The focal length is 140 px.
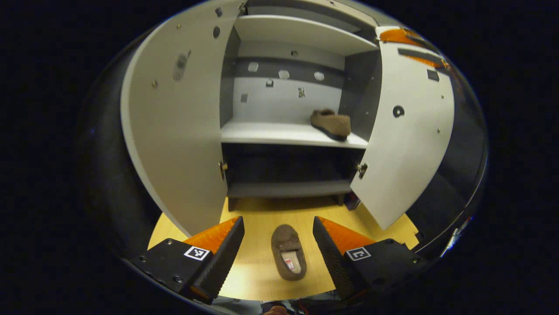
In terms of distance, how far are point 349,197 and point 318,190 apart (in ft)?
0.501

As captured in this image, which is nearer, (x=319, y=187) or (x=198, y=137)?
(x=198, y=137)

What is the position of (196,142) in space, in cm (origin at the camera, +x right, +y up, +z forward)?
(-15.5, 3.8, 22.7)

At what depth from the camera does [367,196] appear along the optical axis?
395mm

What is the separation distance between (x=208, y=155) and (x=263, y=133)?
0.205 m

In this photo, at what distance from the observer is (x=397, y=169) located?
28.8 centimetres

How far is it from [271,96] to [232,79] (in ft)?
0.620

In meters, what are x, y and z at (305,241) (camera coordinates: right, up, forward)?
(0.086, -0.299, 0.378)

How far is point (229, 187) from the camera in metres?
0.466

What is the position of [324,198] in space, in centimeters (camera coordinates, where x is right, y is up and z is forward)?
(19.3, -18.3, 55.5)

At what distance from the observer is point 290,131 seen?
0.478 meters

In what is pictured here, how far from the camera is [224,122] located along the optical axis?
19.48 inches

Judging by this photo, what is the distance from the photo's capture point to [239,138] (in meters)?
0.394

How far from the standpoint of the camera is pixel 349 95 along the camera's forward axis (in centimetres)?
51.4

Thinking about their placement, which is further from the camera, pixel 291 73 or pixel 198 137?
pixel 291 73

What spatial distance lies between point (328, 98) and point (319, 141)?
329 mm

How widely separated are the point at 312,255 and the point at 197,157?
43.7 centimetres

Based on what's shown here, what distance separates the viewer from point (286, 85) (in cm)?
52.5

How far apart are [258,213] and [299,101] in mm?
557

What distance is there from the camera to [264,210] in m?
0.485
